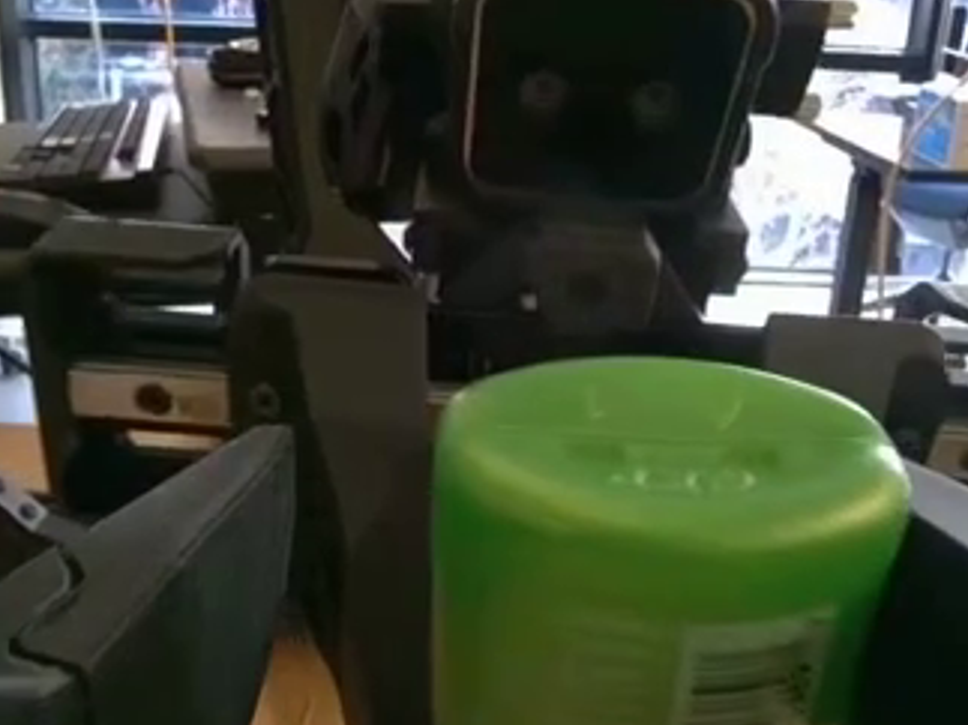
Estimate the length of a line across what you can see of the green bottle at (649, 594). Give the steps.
Real size ≈ 3.5 cm
Edges: (436, 594), (876, 594)
Apparent size = 876 - 436 = 440 px
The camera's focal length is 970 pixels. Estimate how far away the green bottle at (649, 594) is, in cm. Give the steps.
Depth = focal length * real size / apparent size = 970 * 3.5 / 440 = 7.7 cm
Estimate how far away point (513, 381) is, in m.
0.085
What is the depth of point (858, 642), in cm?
7.7
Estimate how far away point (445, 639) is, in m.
0.083
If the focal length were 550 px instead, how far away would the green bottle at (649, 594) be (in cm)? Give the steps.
Depth = focal length * real size / apparent size = 550 * 3.5 / 440 = 4.4 cm
